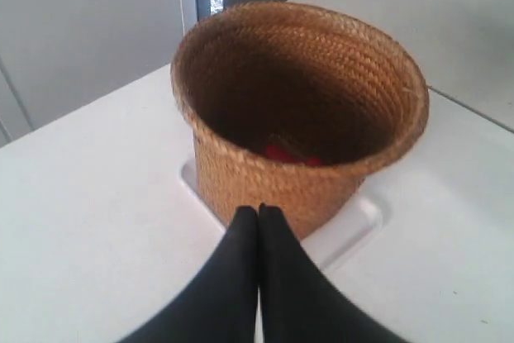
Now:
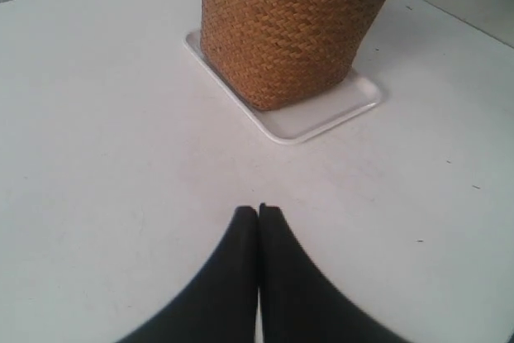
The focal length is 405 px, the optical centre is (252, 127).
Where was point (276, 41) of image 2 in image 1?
hidden
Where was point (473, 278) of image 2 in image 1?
out of view
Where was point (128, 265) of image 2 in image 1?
out of view
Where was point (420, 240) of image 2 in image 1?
out of view
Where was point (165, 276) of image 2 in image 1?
out of view
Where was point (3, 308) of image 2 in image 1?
out of view
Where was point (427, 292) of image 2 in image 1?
out of view
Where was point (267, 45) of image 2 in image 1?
hidden
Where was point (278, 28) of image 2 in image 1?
hidden
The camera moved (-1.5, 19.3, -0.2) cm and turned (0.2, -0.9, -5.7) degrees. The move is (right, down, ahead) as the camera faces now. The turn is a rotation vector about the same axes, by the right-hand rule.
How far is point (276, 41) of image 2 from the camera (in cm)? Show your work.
Same point in image 1: hidden, so can't triangulate
Depth ≈ 42.9 cm
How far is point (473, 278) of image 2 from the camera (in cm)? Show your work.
Same point in image 1: out of view, so can't triangulate
Depth ≈ 37.2 cm
